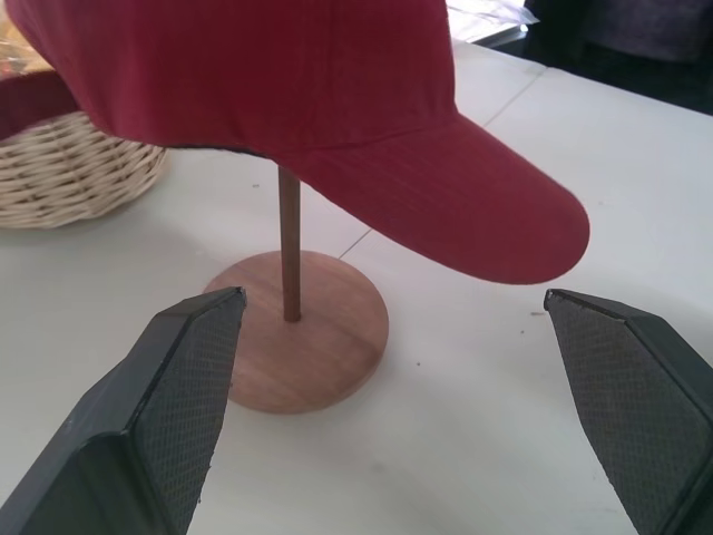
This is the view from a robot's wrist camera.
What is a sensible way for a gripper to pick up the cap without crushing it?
Pinch the brim gently
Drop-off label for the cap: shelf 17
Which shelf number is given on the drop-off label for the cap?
The label gives shelf 17.
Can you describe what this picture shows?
A dark red cap rests on a wooden stand on a white surface, with a woven basket to the left and two dark gripper fingers in the foreground.
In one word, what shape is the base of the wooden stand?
Round
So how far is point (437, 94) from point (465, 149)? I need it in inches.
About 0.8 in apart.
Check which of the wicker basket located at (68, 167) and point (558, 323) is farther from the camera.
My answer is the wicker basket located at (68, 167).
